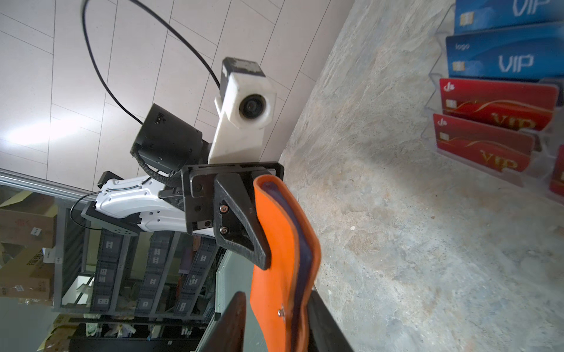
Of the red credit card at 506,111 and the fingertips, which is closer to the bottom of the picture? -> the fingertips
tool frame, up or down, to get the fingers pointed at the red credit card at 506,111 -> up
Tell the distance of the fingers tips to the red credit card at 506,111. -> 0.238 m
